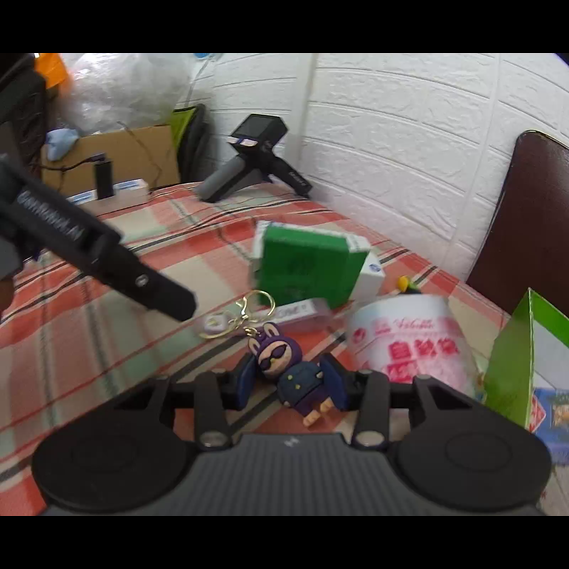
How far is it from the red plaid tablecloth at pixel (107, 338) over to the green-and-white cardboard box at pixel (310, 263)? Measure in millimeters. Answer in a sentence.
The real-world distance between the red plaid tablecloth at pixel (107, 338) and the green-and-white cardboard box at pixel (310, 263) is approximately 155 mm.
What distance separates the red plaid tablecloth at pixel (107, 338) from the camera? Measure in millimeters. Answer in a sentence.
The red plaid tablecloth at pixel (107, 338) is at a depth of 155 mm.
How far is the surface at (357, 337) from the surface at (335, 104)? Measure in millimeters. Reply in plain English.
Straight-line distance, the surface at (357, 337) to the surface at (335, 104): 414 mm.
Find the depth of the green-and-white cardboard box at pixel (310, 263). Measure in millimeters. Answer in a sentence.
The green-and-white cardboard box at pixel (310, 263) appears at a camera distance of 179 mm.
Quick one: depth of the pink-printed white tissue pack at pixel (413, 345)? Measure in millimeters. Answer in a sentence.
The distance between the lens and the pink-printed white tissue pack at pixel (413, 345) is 145 mm.
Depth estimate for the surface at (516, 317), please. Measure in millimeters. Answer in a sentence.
The surface at (516, 317) has a depth from the camera of 169 mm.
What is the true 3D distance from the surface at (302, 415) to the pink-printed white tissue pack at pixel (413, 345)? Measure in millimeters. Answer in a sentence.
Going straight from the surface at (302, 415) to the pink-printed white tissue pack at pixel (413, 345) covers 76 mm.
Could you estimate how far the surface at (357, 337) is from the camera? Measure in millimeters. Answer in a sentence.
The surface at (357, 337) has a depth from the camera of 170 mm.
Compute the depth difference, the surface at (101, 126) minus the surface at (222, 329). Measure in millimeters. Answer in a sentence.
Relative to the camera, the surface at (101, 126) is deeper than the surface at (222, 329) by 205 mm.
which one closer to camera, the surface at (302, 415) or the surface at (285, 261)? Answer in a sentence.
Looking at the surface at (302, 415) and the surface at (285, 261), the camera sits closer to the surface at (302, 415).
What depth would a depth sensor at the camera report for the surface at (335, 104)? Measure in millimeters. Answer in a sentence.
Measured from the camera, the surface at (335, 104) is 366 mm away.
